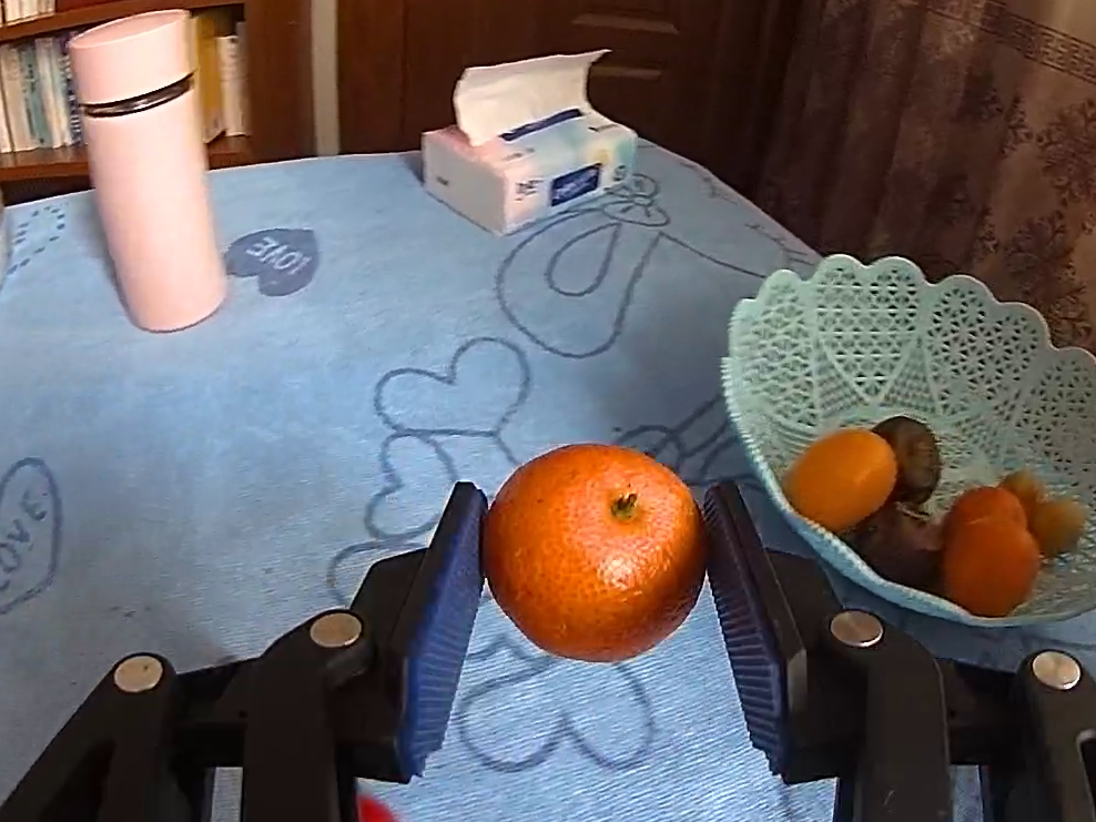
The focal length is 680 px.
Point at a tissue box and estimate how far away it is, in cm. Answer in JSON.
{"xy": [506, 171], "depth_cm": 40.8}
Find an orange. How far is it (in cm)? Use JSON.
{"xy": [592, 531], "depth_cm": 10.1}
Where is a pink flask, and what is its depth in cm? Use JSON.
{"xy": [131, 66], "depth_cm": 23.7}
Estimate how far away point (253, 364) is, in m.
0.303
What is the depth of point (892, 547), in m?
0.229
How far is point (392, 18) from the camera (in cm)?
105.2
